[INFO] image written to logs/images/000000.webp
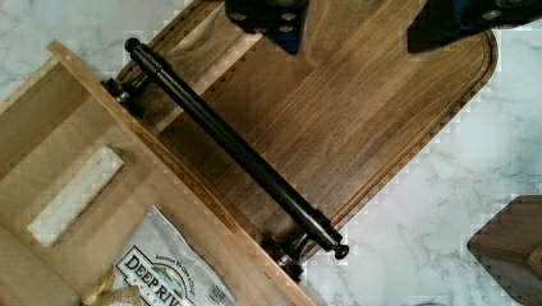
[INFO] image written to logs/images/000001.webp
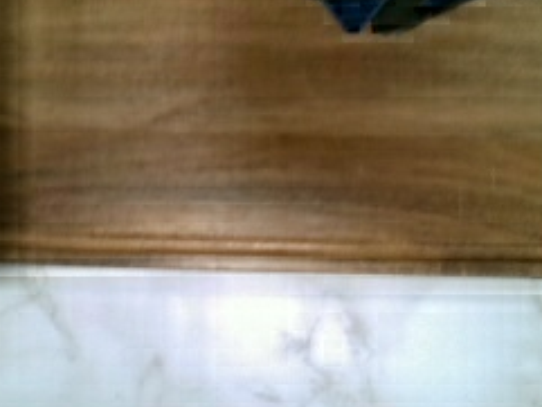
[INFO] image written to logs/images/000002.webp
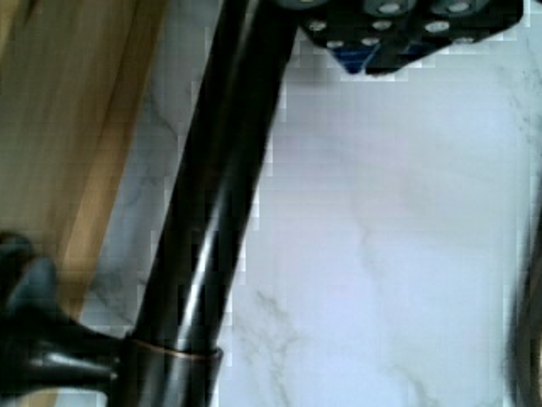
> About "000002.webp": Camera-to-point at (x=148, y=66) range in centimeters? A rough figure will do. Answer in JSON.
{"result_cm": 22}
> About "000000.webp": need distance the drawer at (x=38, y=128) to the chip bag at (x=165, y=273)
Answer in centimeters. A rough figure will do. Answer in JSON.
{"result_cm": 21}
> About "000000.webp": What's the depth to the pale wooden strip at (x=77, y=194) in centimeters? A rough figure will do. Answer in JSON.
{"result_cm": 40}
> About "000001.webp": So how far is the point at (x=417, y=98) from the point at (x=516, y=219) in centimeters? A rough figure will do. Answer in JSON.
{"result_cm": 7}
